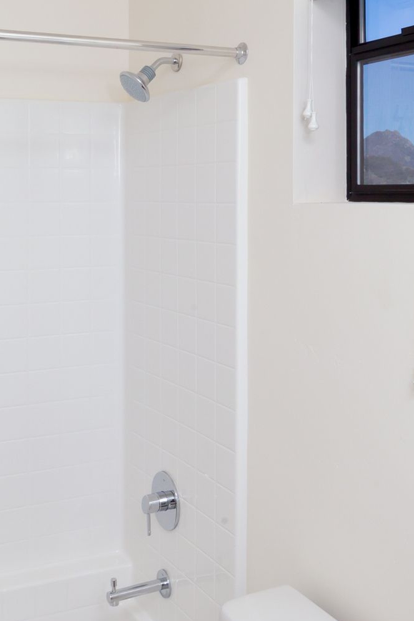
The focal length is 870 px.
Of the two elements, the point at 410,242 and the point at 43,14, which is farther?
the point at 43,14

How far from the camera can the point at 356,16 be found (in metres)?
1.87

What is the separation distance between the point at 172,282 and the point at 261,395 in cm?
52

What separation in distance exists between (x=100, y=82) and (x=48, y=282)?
650mm

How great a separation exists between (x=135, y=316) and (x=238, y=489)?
764 mm

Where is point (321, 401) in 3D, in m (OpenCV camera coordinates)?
(0.24, 0.19, 1.82)

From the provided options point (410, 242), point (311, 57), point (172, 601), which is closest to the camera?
point (410, 242)

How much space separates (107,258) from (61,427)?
1.79 feet

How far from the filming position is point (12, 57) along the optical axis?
8.42ft

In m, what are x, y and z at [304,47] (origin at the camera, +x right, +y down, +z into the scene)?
(0.21, -0.56, 1.88)

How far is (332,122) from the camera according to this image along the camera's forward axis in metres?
1.89

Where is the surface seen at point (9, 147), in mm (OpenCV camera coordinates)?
(-585, -479, 2535)

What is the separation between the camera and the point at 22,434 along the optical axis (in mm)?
2619

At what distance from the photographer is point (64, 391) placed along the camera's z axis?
2674 millimetres

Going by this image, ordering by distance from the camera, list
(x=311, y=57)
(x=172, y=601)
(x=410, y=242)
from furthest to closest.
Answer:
(x=172, y=601) > (x=311, y=57) > (x=410, y=242)

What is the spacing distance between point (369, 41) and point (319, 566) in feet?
3.62

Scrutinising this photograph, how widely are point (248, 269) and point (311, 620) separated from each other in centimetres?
80

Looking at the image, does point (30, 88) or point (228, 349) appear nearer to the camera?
point (228, 349)

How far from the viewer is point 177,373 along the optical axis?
2.41 m

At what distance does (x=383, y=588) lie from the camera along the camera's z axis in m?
1.66

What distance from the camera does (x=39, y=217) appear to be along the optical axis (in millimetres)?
2598

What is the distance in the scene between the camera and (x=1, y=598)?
2.50 meters

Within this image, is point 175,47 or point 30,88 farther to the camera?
point 30,88
